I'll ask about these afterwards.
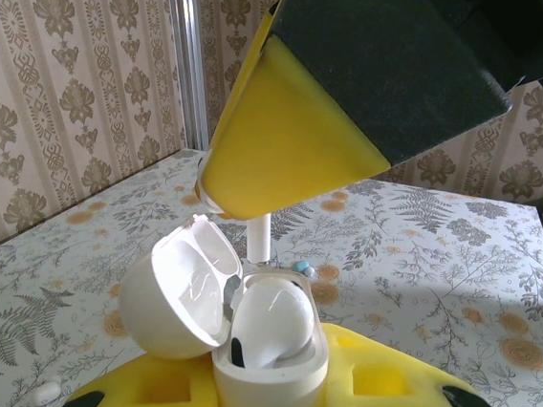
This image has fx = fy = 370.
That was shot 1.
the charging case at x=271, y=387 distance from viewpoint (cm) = 5.7
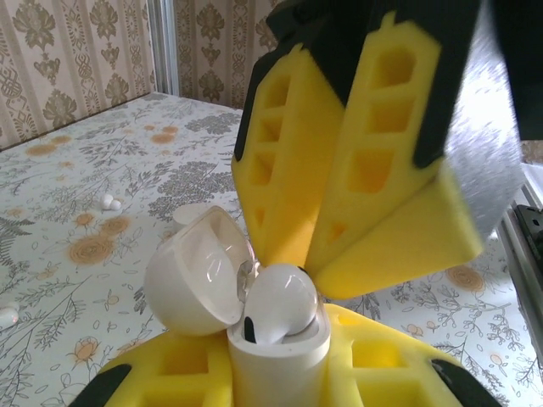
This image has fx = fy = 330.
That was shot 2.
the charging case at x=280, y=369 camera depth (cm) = 5.8
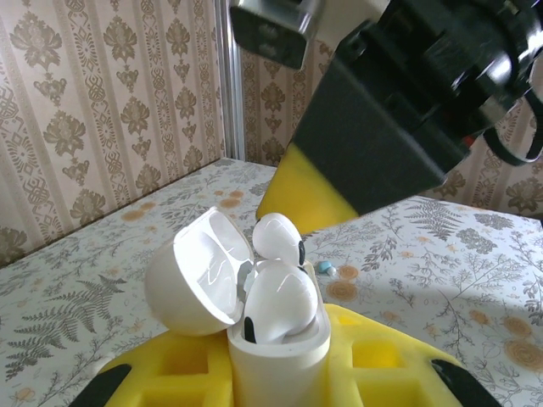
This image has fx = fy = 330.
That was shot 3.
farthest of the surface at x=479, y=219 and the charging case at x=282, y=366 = surface at x=479, y=219
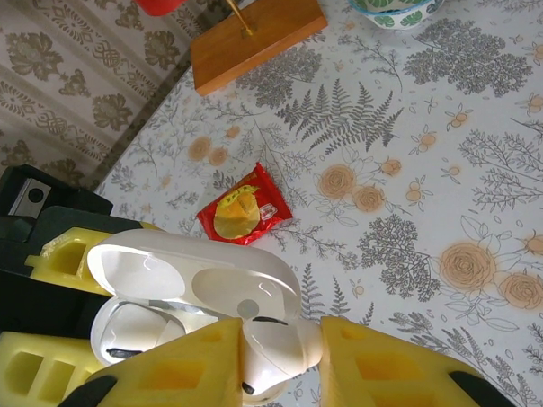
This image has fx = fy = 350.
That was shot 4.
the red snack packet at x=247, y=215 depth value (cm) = 39.3
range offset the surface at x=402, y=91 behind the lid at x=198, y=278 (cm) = 28.9
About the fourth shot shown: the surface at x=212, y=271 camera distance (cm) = 8.9
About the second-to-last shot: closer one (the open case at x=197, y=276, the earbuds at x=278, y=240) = open case
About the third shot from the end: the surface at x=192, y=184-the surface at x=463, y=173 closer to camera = surface at x=463, y=173
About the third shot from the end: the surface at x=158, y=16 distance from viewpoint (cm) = 71.7
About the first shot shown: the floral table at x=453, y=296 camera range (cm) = 42.5
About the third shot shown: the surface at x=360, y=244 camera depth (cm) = 52.5
